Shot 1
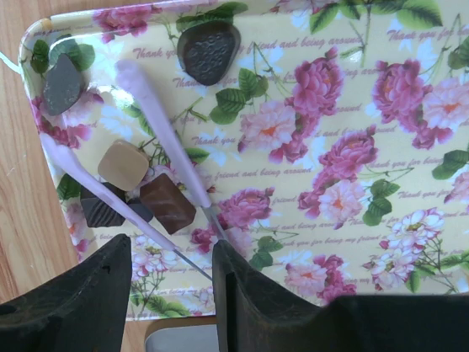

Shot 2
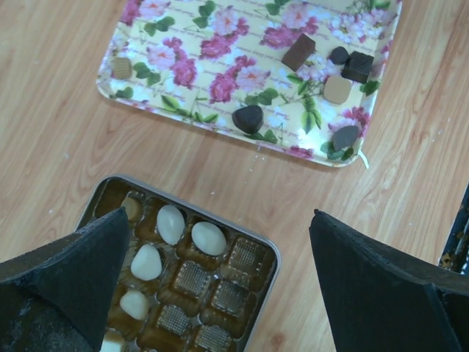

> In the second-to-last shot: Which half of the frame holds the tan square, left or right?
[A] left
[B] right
[A]
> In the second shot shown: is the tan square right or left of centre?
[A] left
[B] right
[B]
